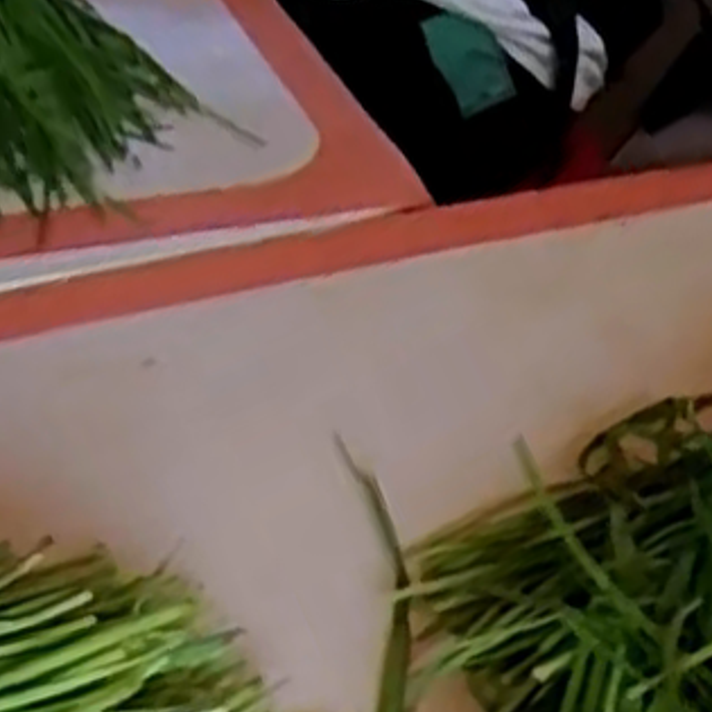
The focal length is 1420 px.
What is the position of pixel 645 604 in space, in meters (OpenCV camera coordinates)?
(0.095, 0.082, 0.472)

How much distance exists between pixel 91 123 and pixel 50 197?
0.271ft

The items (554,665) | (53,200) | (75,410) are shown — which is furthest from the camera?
(53,200)

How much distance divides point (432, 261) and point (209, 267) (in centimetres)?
10.6

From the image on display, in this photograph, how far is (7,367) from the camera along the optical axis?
0.589m

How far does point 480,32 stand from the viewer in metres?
1.099

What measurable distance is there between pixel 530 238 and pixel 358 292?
0.095 metres

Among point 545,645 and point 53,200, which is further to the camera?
point 53,200

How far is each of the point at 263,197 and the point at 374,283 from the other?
8.0 cm

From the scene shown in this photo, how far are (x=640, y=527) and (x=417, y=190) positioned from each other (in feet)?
0.863

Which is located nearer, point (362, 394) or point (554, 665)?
point (554, 665)

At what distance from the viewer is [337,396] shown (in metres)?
0.609

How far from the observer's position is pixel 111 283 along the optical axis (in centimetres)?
64.7

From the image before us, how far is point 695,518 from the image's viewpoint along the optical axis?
0.506m

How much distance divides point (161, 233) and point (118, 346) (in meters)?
0.089

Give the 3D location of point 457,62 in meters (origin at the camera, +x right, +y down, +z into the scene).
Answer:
(0.074, -0.216, 1.092)

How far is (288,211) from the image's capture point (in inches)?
27.47

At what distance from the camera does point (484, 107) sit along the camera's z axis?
1116 mm

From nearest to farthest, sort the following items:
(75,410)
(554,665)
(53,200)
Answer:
(554,665) < (75,410) < (53,200)

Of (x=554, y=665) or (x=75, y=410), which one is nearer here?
(x=554, y=665)

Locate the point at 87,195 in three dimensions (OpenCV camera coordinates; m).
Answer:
(-0.130, -0.077, 0.691)

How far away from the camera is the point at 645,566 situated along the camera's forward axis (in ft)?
1.603

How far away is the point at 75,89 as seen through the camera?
736 millimetres
